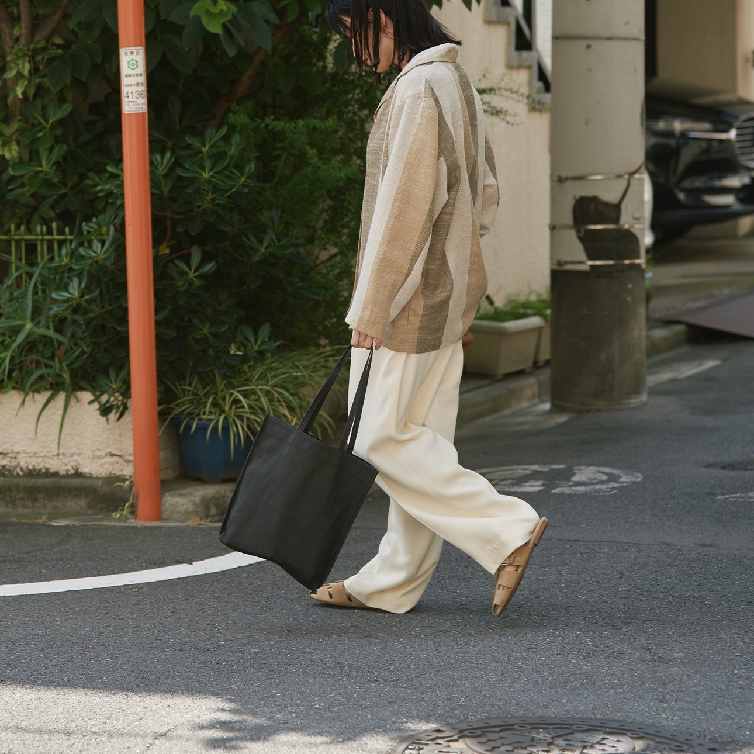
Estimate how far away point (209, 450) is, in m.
10.779
